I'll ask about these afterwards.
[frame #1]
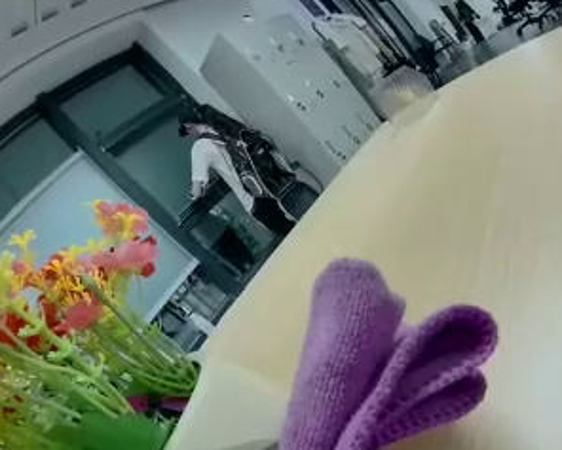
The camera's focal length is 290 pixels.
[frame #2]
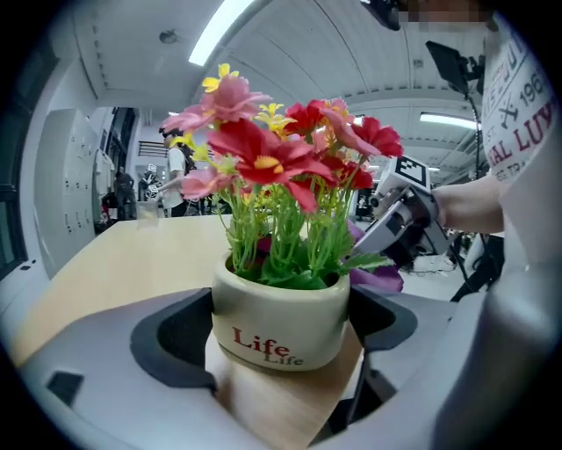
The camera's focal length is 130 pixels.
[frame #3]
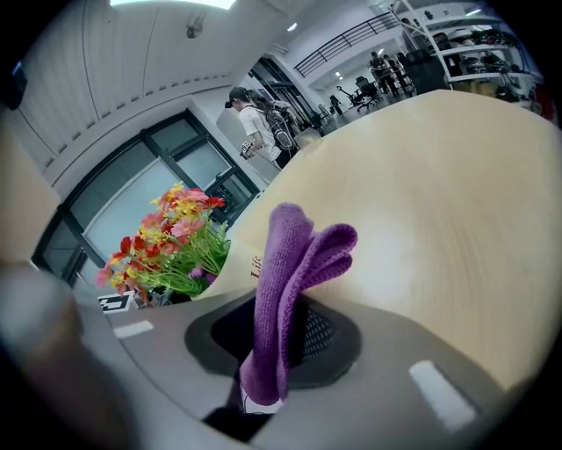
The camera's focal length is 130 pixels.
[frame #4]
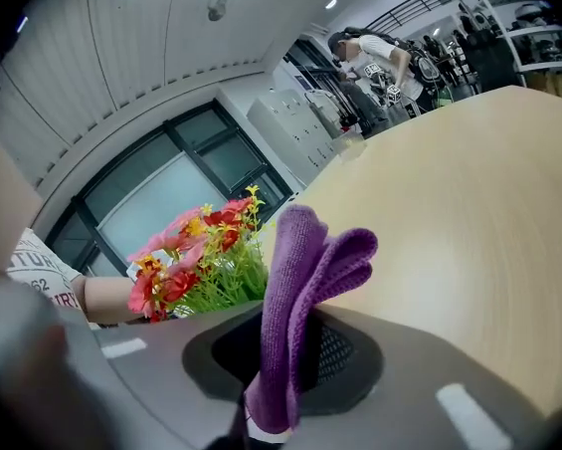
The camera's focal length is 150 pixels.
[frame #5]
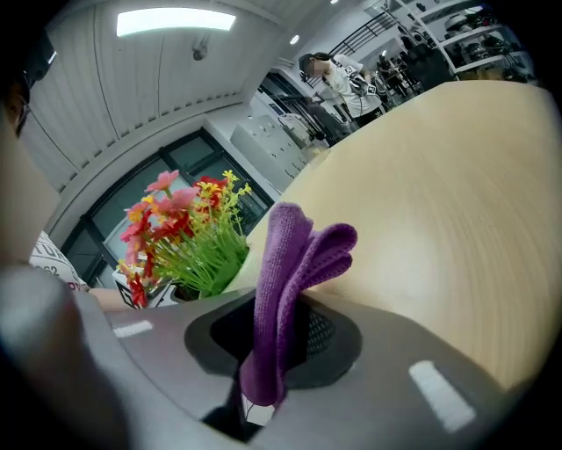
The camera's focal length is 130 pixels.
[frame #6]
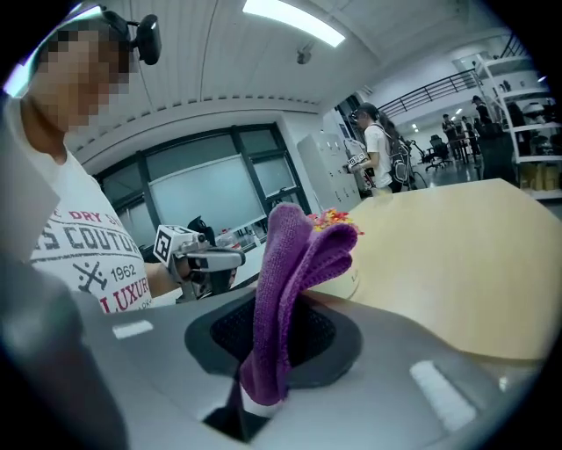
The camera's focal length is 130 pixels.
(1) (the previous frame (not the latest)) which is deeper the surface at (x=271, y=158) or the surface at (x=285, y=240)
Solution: surface at (x=271, y=158)
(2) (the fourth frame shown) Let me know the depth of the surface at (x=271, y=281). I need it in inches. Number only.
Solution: 2.7
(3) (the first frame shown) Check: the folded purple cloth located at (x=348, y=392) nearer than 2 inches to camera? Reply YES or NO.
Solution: NO.
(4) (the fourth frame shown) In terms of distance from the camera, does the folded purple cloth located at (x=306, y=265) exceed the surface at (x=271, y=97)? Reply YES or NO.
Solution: NO.
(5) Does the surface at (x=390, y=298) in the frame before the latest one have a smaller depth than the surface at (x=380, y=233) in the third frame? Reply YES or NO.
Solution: YES.
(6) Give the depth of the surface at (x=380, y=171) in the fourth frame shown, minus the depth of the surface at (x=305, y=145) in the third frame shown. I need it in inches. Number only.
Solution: -11.2
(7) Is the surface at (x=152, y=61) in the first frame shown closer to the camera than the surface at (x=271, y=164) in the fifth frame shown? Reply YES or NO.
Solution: NO.
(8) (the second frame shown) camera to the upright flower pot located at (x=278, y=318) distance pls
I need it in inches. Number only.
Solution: 3.6
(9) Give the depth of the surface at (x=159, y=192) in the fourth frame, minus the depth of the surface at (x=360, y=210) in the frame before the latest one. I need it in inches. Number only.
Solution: 63.8
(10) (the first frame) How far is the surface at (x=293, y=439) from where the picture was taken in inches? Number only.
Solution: 2.3
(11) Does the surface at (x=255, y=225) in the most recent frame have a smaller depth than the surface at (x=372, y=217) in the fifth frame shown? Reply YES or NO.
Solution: NO.
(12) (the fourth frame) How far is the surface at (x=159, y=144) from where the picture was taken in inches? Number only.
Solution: 74.0
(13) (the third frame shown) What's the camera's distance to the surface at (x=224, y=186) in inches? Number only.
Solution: 94.2
